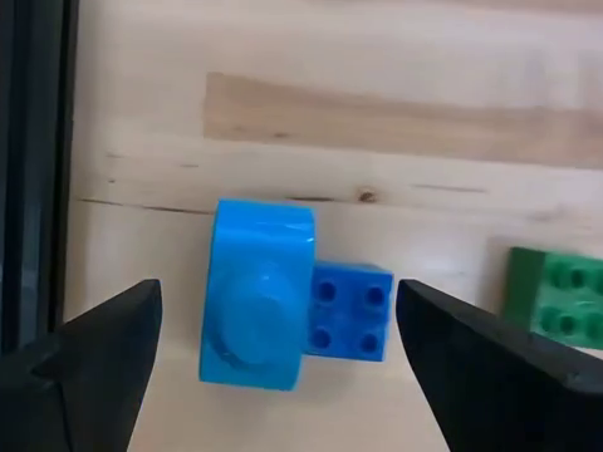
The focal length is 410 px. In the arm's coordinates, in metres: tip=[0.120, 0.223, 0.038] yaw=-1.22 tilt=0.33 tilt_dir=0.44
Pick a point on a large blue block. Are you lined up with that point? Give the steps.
Large blue block: pixel (259, 312)
Spot straight below the gripper: (282, 296)
Offset right in the picture ≈ -0.007 m
Offset up in the picture ≈ -0.004 m
Picture right, in the arm's axes = (cos(yaw), sin(yaw)) = (cos(-1.22), sin(-1.22)) = (0.344, -0.939)
Picture up, in the arm's axes = (-sin(yaw), cos(yaw)) = (0.939, 0.344)
Move = offset right × picture right + offset up × picture up = -0.007 × (0.344, -0.939) + (-0.004) × (0.939, 0.344) = (-0.006, 0.005) m
New position = tip + move = (0.120, 0.223) + (-0.006, 0.005) = (0.114, 0.228) m
Length of the move = √((-0.006)² + 0.005²) = 0.008 m
Lined up (within 0.02 m)? 0.008 < 0.02, so yes
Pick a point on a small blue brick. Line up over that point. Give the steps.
Small blue brick: pixel (352, 312)
Spot straight below the gripper: (282, 296)
Offset right in the picture ≈ 0.025 m
Offset up in the picture ≈ -0.010 m
Picture right, in the arm's axes = (cos(yaw), sin(yaw)) = (cos(-1.22), sin(-1.22)) = (0.344, -0.939)
Picture up, in the arm's axes = (-sin(yaw), cos(yaw)) = (0.939, 0.344)
Move = offset right × picture right + offset up × picture up = 0.025 × (0.344, -0.939) + (-0.010) × (0.939, 0.344) = (-0.001, -0.027) m
New position = tip + move = (0.120, 0.223) + (-0.001, -0.027) = (0.119, 0.196) m
Length of the move = √((-0.001)² + (-0.027)²) = 0.027 m
Lined up before the move (within 0.02 m)? 0.027 ≥ 0.02, so no
